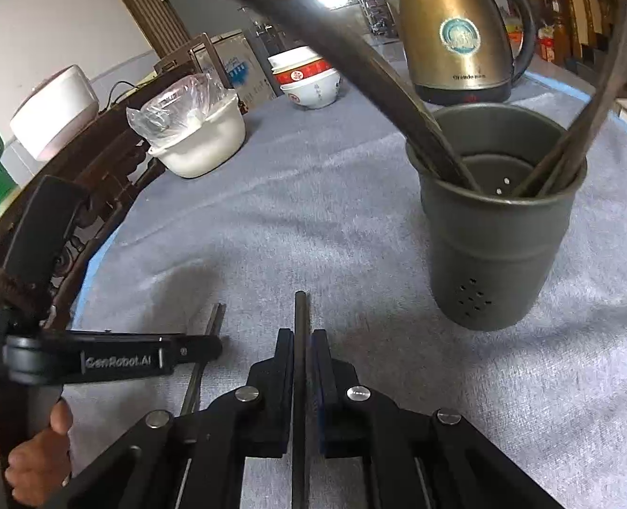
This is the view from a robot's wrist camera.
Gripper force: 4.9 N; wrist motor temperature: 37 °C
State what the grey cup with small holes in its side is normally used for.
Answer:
It is normally used for holding and draining utensils such as chopsticks.
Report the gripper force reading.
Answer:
4.9 N
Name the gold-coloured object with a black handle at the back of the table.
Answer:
It is an electric kettle.
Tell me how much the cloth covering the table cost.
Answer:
I can't tell what the cloth cost from a photo.
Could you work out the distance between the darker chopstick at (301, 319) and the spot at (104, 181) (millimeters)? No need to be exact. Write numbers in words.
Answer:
five hundred forty-one millimetres
